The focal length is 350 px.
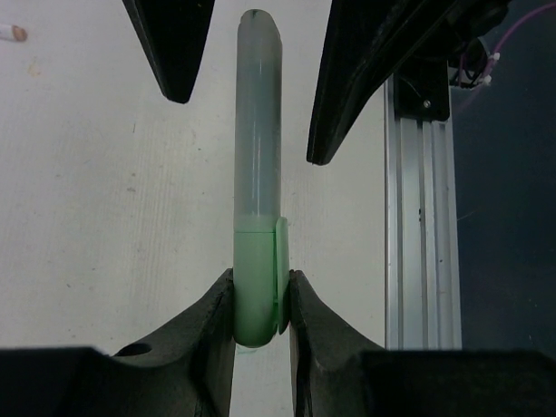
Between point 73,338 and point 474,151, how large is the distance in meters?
0.480

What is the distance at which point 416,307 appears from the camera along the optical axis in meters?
0.377

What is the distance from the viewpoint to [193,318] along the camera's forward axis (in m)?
0.091

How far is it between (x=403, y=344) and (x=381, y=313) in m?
0.039

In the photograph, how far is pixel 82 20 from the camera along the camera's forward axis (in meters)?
0.367

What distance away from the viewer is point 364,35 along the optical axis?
7.9 cm

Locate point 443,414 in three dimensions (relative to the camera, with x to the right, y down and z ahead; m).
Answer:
(0.014, 0.018, 0.030)

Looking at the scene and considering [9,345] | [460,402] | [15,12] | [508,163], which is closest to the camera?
[460,402]

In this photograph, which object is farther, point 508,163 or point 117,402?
point 508,163

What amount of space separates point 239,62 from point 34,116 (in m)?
0.304

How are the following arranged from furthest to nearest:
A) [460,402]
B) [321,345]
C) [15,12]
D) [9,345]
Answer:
[15,12] > [9,345] > [321,345] > [460,402]

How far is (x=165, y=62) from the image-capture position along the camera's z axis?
0.405 feet

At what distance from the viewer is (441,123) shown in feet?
1.410

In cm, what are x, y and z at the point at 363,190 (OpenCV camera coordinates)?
(9.6, -2.0, 39.4)

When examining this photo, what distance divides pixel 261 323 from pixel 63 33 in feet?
1.259

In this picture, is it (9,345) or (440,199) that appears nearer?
(9,345)

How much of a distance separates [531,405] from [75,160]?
1.248 feet

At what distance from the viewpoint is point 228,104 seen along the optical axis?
0.381 metres

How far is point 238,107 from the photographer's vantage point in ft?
0.415

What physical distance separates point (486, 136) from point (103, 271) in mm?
466

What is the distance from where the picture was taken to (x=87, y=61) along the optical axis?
0.359 meters

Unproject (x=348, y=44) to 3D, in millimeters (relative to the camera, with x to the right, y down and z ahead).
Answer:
(16, -38, 82)

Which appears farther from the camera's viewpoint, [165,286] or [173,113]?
[173,113]
